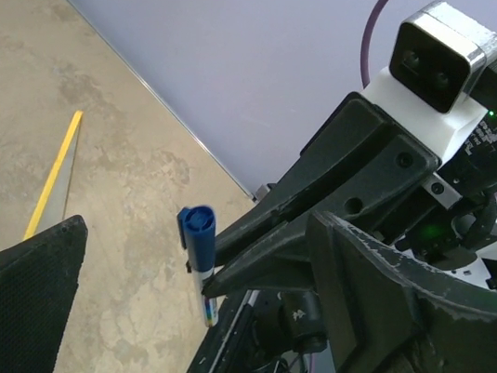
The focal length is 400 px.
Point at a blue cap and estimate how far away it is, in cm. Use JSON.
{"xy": [194, 219], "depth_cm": 14.1}
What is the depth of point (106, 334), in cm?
46.9
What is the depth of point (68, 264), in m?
0.099
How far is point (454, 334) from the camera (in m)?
0.046
